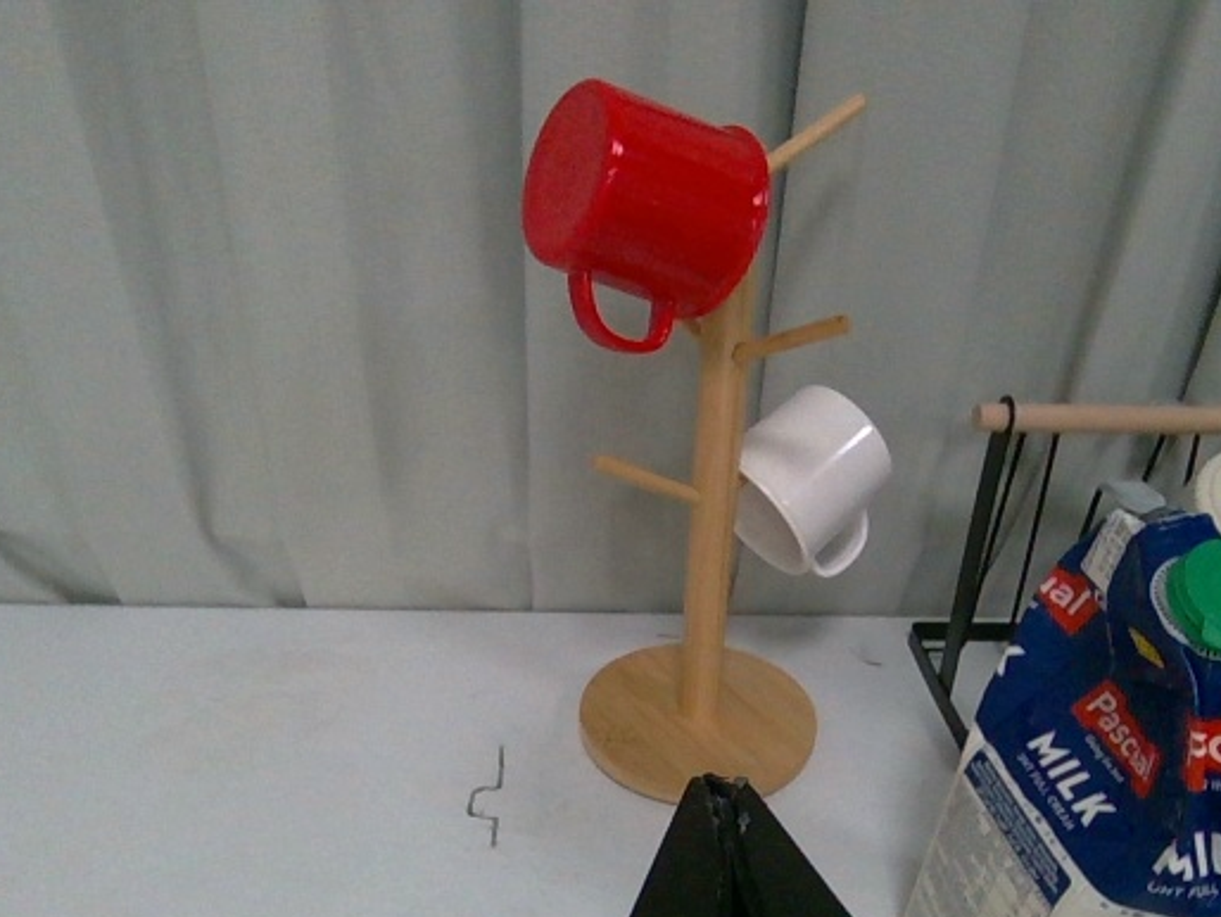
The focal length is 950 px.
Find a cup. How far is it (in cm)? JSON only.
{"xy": [813, 457], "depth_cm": 43.0}
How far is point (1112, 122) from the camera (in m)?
0.439
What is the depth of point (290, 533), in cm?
55.0
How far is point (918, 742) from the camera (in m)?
0.507
